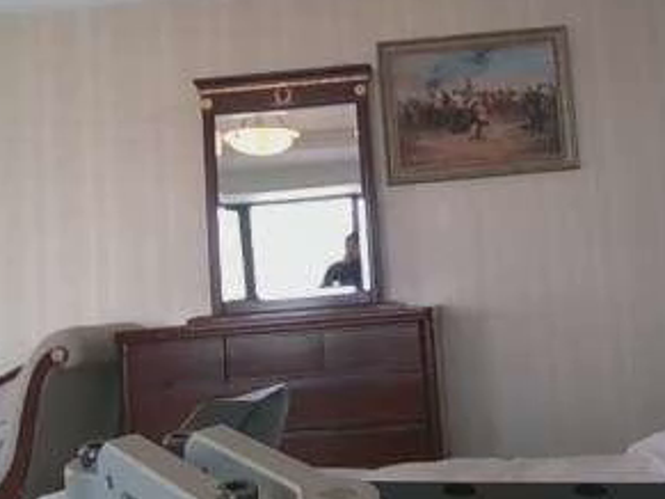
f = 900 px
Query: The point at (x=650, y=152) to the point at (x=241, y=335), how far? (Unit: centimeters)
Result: They're about 171 centimetres apart.
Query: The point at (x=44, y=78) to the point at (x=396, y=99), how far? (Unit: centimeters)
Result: They're about 145 centimetres apart.
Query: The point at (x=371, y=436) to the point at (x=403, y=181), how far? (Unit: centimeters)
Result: They're about 102 centimetres apart.
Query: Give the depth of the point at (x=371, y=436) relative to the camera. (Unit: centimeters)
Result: About 311 centimetres.
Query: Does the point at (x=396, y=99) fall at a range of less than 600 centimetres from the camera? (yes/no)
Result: Yes
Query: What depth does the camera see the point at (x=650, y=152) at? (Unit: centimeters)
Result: I'd estimate 341 centimetres.
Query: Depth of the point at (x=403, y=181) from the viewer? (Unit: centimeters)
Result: About 356 centimetres from the camera.
